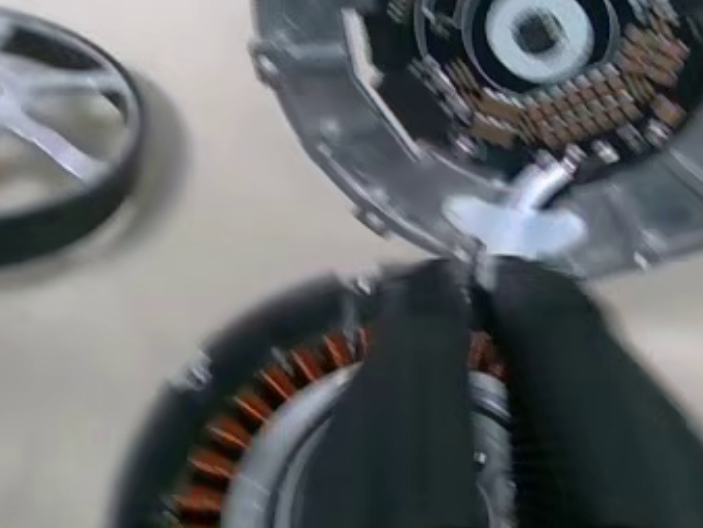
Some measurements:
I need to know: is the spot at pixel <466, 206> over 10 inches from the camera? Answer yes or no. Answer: No.
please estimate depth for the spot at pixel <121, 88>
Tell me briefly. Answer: 8.2 inches or so.
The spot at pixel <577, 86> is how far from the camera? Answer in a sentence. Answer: The camera is 5.2 inches from the spot at pixel <577, 86>.
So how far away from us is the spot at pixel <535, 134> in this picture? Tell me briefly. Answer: Around 5.5 inches.
